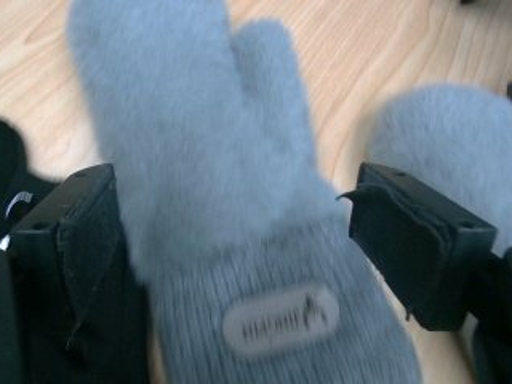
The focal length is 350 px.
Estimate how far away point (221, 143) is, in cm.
16.1
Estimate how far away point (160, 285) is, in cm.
13.7
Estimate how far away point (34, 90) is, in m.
0.17
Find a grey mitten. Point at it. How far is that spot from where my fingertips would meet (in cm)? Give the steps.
Where the fingertips would meet: pixel (243, 198), depth ≈ 11.2 cm
Grey mitten: pixel (328, 330), depth ≈ 12.9 cm
Ahead = object depth − fingertip depth = 12.9 − 11.2 = 1.7 cm
Right of the fingertips ≈ 3.3 cm
Down from the fingertips ≈ 4.9 cm
Total distance = √(ahead² + right² + down²) = √(1.7² + 3.3² + 4.9²) = 6.1 cm
